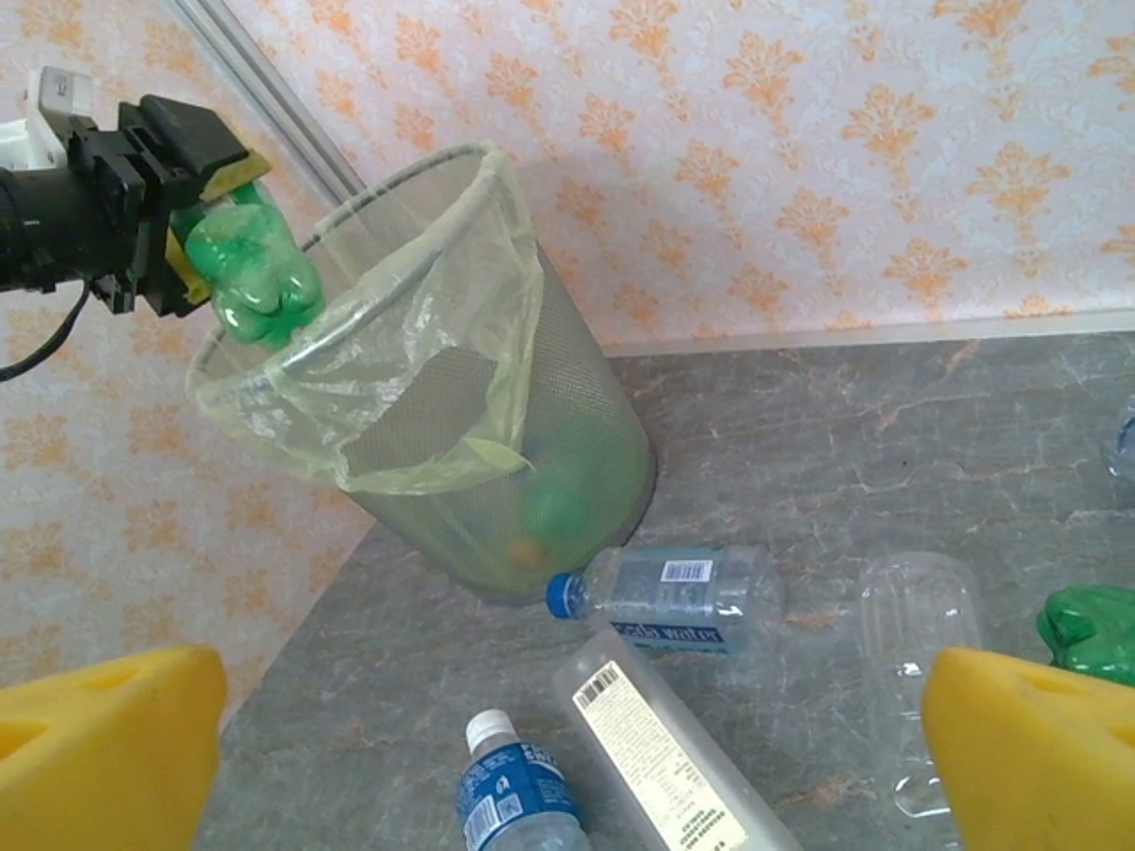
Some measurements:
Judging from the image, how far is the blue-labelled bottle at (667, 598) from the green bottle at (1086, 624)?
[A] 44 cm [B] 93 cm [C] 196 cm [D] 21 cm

D

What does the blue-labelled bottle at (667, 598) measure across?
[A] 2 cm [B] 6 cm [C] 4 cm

B

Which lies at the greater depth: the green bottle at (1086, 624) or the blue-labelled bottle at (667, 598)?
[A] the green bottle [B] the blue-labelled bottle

B

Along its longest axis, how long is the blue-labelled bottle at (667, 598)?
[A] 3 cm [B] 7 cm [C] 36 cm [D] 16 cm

D

